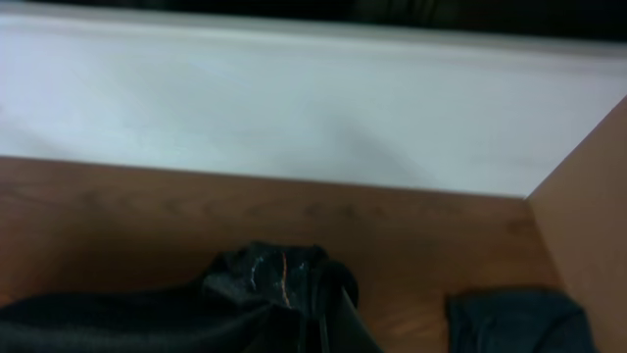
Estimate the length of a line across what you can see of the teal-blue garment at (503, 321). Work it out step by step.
Real size ≈ 24.8 cm
Opposite edges: (449, 321), (587, 321)
Size in pixels = 587 − 449 = 138 px
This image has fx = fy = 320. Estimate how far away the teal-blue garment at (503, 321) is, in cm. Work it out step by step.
Distance from the camera = focal length × real size ÷ size in pixels = 320 × 24.8 ÷ 138 = 57.5 cm
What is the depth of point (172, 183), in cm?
79.5
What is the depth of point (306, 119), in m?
0.666
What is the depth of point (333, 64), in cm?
56.5
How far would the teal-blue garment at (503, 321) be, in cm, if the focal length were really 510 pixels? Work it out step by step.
Distance from the camera = focal length × real size ÷ size in pixels = 510 × 24.8 ÷ 138 = 91.7 cm
